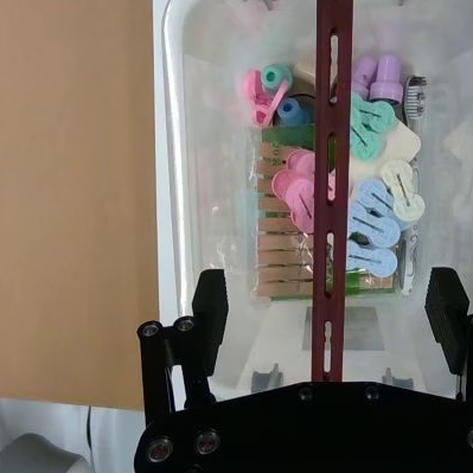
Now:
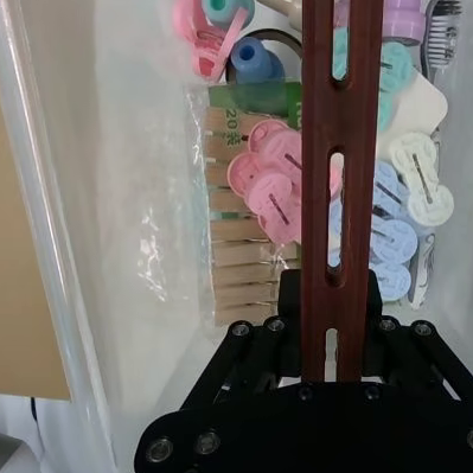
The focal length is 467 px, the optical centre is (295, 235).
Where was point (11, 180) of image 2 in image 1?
[80, 214]
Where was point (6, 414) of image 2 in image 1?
[61, 441]
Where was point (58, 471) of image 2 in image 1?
out of view
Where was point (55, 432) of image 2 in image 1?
[103, 460]
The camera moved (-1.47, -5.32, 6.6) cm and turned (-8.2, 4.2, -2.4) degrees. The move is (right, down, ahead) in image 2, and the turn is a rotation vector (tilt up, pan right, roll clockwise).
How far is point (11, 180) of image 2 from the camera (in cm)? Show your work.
Match in image 1: (80, 214)
Lens distortion: small
Corrected for the turn = (80, 214) rotated by (8.2, -4.2, 2.4) degrees = (35, 134)
Shift in y = 134 - 180 = -46 px
Pixels from centre = 134 - 235 = -101 px
Depth = (focal length × move down - pixels from centre × move ahead) / shift = (467 × (-5.32) - (-101) × 6.6) / (-46) = (-2484.44 - (-666.6)) / (-46) = -1817.84 / (-46) = 39.5 cm
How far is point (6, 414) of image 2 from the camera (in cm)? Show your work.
Match in image 1: (61, 441)
Lens distortion: small
Corrected for the turn = (61, 441) rotated by (8.2, -4.2, 2.4) degrees = (23, 362)
Shift in y = 362 - 414 = -52 px
Pixels from centre = 362 - 235 = 127 px
Depth = (focal length × move down - pixels from centre × move ahead) / shift = (467 × (-5.32) - 127 × 6.6) / (-52) = (-2484.44 - 838.2) / (-52) = -3322.64 / (-52) = 63.9 cm
